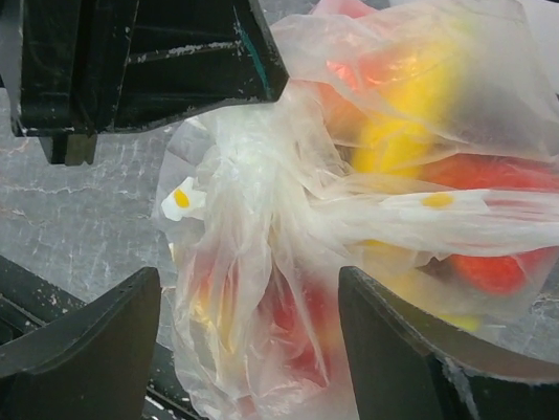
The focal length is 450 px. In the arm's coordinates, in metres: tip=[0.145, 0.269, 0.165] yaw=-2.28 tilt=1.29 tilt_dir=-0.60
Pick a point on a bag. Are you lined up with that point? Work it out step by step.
Bag: pixel (283, 318)
Spot straight below the gripper: (279, 295)
Gap right in the image: about 0.000 m
Gap up in the image: about -0.008 m
Image right, in the arm's axes = (cos(yaw), sin(yaw)) = (cos(-2.28), sin(-2.28)) = (-0.651, -0.759)
Image up, in the arm's axes = (-sin(yaw), cos(yaw)) = (0.759, -0.651)
Move = gap right * image right + gap up * image up = 0.000 * (-0.651, -0.759) + (-0.008) * (0.759, -0.651) = (-0.006, 0.005) m
Target = tip + move = (0.145, 0.269) + (-0.006, 0.005) = (0.139, 0.274) m
Length of the move = sqrt((-0.006)^2 + 0.005^2) = 0.008 m
Lined up (within 0.02 m)? 0.008 < 0.02, so yes
